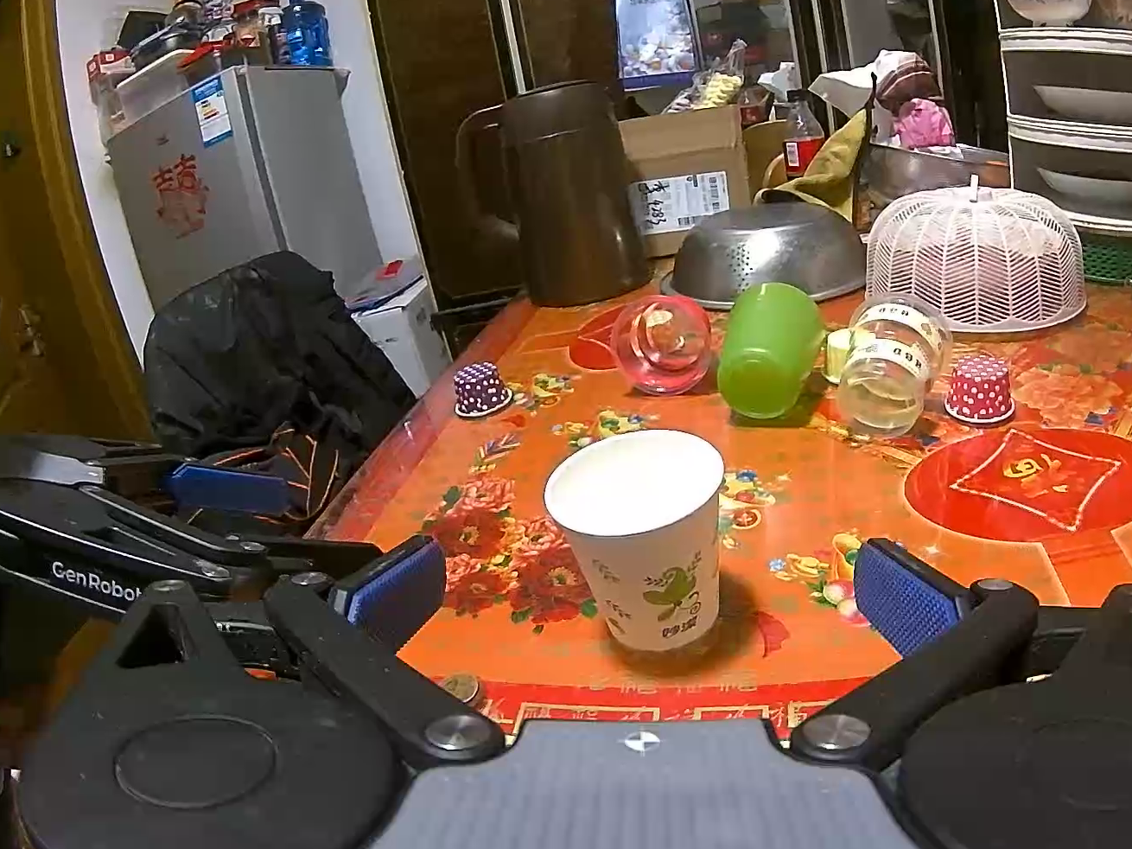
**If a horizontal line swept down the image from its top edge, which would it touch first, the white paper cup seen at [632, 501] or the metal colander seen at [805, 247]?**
the metal colander

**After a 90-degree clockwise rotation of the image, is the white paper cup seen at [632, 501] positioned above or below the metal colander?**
above

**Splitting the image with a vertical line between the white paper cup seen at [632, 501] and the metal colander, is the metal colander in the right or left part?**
right

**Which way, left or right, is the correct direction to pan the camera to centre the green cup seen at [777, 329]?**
right

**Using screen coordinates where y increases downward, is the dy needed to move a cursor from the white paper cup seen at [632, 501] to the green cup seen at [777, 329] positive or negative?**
negative

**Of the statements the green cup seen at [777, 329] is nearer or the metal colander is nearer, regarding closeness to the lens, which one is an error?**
the metal colander is nearer

